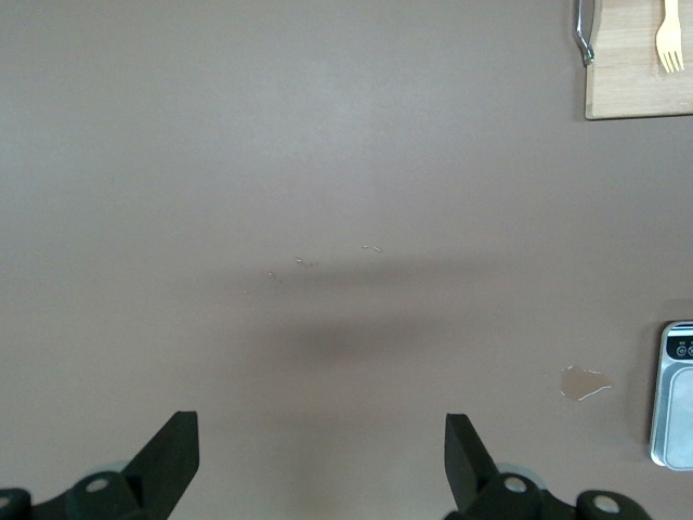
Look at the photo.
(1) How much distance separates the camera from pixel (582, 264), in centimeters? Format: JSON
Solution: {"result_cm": 53}
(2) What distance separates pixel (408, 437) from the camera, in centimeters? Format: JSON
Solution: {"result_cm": 58}
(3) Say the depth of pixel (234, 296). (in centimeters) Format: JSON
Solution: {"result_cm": 54}
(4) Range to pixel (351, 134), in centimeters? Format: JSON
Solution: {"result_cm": 50}
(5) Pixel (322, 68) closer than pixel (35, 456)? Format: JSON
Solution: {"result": true}
